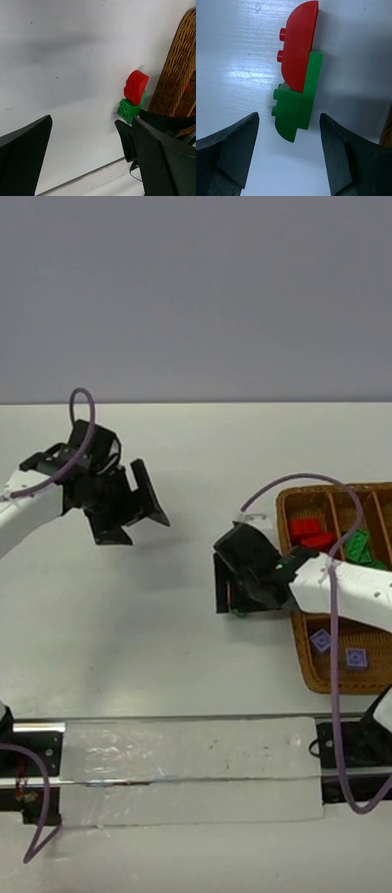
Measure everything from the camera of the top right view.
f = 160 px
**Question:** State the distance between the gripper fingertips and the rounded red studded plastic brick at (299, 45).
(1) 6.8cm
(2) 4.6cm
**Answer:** 1

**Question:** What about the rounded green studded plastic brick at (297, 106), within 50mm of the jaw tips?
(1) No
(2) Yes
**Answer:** 2

